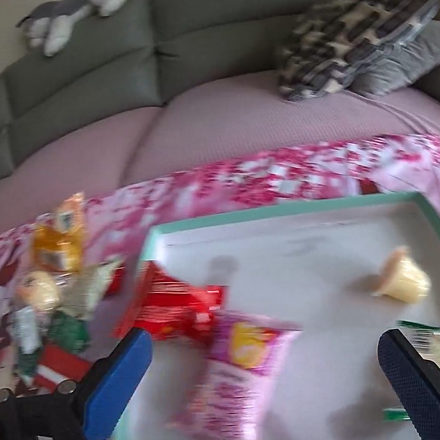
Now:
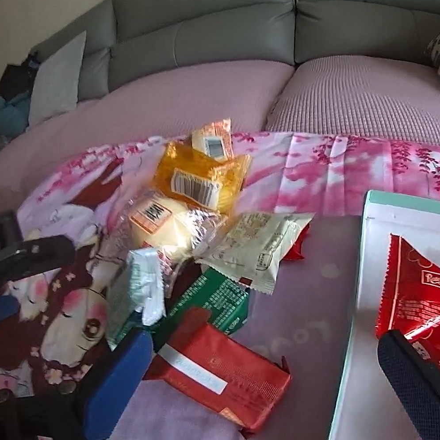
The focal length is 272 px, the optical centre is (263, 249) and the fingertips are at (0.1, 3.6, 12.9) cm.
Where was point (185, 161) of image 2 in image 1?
[45, 240]
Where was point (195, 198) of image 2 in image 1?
[54, 266]
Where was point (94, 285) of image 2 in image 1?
[13, 341]
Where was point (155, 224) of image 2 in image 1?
[28, 291]
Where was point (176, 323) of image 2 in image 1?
[48, 351]
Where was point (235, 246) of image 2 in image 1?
[74, 293]
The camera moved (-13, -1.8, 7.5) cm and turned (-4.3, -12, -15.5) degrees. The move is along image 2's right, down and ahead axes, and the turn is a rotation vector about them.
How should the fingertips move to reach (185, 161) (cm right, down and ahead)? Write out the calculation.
Same point in image 1: (45, 240)
Lens distortion: too large to triangulate
Depth ~ 23.8 cm
Right of the camera ~ -7.3 cm
Down from the camera ~ -8.3 cm
Offset = (right, down, depth) - fingertips = (-7.3, -8.3, 23.8) - (0.1, 3.6, 12.9) = (-7.4, -11.9, 10.9) cm
Between the fingers? no
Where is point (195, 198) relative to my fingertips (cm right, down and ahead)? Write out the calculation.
Same point in image 1: (54, 266)
Lens distortion: too large to triangulate
Depth ~ 23.7 cm
Right of the camera ~ -6.1 cm
Down from the camera ~ -4.6 cm
Offset = (right, down, depth) - fingertips = (-6.1, -4.6, 23.7) - (0.1, 3.6, 12.9) = (-6.2, -8.2, 10.8) cm
Between the fingers? no
